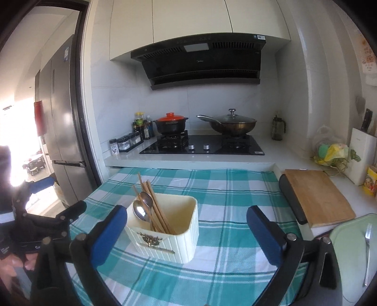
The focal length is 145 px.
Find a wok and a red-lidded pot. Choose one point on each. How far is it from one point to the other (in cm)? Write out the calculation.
Wok: at (233, 125), depth ≈ 76.6 cm
Red-lidded pot: at (171, 125), depth ≈ 92.7 cm
Difference in the image plane ≈ 36.7 cm
Depth difference = 92.7 − 76.6 = 16.1 cm
Total distance = √(difference in the image plane² + depth difference²) = √(36.7² + 16.1²) = 40.1 cm
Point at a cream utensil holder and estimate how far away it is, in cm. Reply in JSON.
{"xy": [170, 238], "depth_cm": 24.8}
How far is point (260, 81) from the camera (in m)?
0.930
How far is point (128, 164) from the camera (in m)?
0.836
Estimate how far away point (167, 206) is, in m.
0.376
